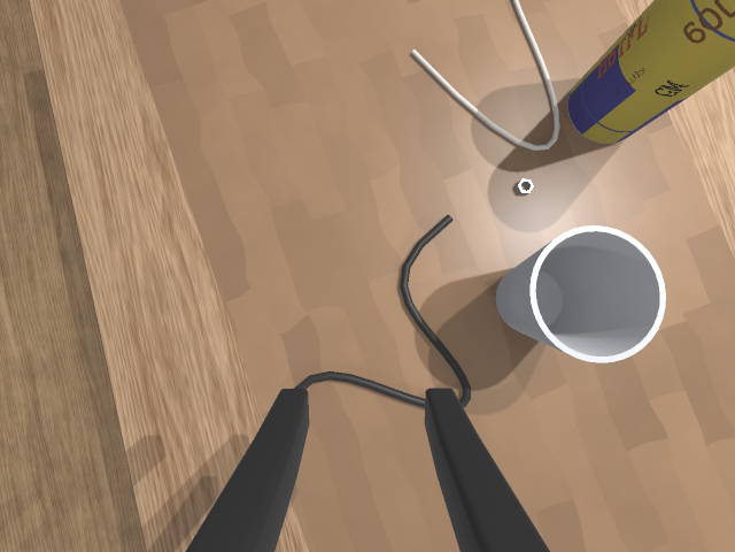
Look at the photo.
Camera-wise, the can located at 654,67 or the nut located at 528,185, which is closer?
the can
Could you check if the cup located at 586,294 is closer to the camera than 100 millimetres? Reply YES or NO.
NO
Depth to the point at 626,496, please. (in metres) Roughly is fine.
~0.26 metres
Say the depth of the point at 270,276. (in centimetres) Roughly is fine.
~27 centimetres
